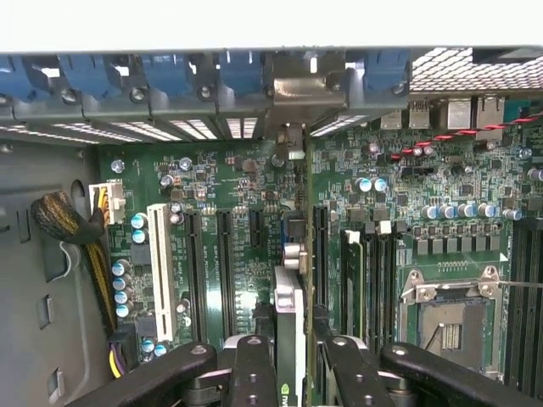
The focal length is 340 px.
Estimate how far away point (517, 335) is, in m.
0.242
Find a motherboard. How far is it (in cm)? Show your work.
Pixel: (416, 218)
Endpoints: (111, 257), (512, 253)
Size in the image = √((512 − 111)² + (257 − 253)²) = 401 px
Physical size ≈ 27.5 cm
Depth = focal length × physical size ÷ size in the image = 340 × 27.5 ÷ 401 = 23.3 cm
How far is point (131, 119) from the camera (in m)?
0.112
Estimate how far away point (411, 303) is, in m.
0.232
